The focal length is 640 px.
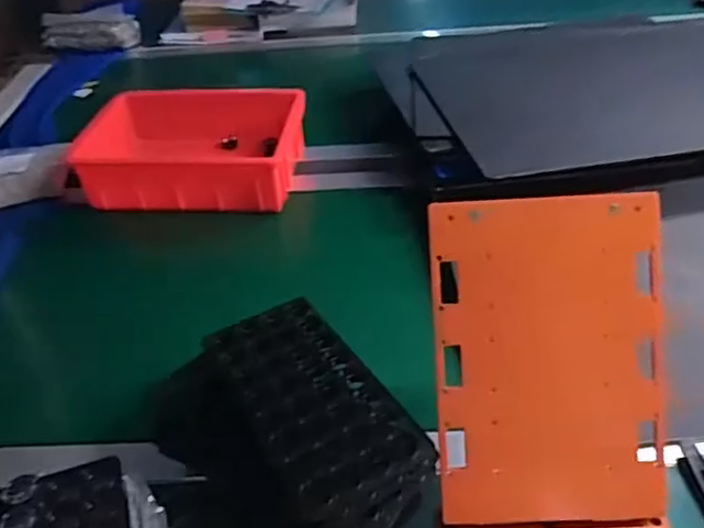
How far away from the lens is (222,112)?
0.940 m

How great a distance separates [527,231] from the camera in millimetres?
447

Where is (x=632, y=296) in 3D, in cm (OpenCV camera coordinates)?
(19.6, 2.3, 45.0)

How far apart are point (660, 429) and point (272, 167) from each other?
0.531 meters

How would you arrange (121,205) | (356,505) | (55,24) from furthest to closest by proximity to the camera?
(55,24), (121,205), (356,505)

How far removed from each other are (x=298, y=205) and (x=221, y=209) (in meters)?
0.105

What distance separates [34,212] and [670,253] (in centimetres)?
85.9

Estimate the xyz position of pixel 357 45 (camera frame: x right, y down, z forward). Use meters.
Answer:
(0.011, -0.439, 1.277)

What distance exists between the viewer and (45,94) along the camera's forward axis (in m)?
1.101

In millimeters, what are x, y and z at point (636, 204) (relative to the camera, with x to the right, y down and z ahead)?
(197, -41, 443)

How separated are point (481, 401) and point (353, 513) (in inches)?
4.68

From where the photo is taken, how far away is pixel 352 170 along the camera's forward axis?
0.907 metres

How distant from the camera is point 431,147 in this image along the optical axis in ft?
2.573

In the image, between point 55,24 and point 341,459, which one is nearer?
point 341,459

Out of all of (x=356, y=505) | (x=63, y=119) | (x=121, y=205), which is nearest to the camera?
(x=356, y=505)

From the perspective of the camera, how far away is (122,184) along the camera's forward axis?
0.811 metres

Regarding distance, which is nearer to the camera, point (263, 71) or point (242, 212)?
point (242, 212)

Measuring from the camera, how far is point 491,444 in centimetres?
46.2

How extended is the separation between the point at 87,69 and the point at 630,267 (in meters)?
1.062

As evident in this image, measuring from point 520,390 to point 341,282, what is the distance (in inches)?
17.98

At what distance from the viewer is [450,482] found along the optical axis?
46.5cm

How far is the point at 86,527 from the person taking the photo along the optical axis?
41.9 cm

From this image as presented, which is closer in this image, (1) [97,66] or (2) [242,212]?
(2) [242,212]
